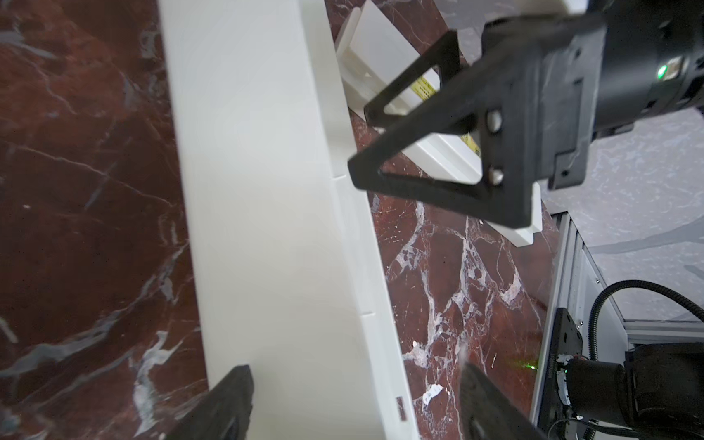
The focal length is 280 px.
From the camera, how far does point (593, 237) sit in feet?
1.815

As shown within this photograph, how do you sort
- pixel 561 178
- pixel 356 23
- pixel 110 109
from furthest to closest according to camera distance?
pixel 356 23, pixel 110 109, pixel 561 178

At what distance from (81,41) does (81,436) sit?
0.605 ft

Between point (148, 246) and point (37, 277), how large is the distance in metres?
0.041

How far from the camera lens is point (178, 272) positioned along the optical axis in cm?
15.4

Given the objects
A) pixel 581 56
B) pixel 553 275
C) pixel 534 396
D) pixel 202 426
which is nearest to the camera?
pixel 202 426

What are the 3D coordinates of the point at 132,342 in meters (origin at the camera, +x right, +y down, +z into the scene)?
(-0.107, 0.056, 0.136)

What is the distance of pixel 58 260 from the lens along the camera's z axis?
128mm

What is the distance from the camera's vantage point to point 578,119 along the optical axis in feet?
0.353

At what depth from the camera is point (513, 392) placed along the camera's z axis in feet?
1.019

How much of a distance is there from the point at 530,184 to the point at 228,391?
125mm

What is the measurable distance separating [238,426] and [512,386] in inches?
13.11

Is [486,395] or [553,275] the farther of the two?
[553,275]

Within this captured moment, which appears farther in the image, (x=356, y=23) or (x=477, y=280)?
(x=477, y=280)

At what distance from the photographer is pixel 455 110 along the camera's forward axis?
10.5 cm

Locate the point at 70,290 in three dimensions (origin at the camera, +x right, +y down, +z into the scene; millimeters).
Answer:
(-129, 30, 128)

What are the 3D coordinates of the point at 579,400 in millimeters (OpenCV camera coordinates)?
(278, 207, 336)

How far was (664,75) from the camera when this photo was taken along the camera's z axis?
0.386 ft

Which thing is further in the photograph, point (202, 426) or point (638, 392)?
point (638, 392)

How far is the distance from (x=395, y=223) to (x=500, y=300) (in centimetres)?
18.2

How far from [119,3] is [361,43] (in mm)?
166

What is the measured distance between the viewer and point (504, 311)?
1.109 feet

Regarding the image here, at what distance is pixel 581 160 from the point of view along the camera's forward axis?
116 mm
